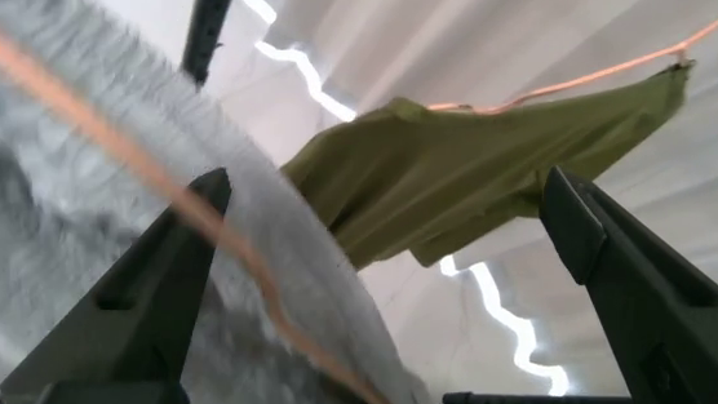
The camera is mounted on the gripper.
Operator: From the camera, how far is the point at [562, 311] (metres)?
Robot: 1.358
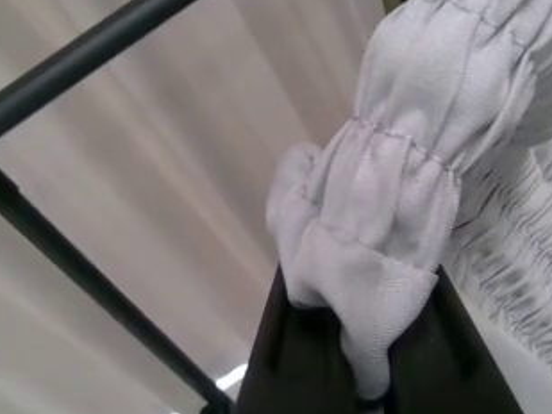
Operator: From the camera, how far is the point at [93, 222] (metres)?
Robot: 1.172
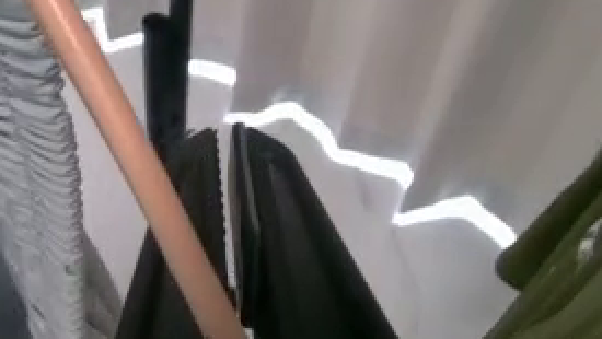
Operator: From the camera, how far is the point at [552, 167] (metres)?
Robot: 1.321
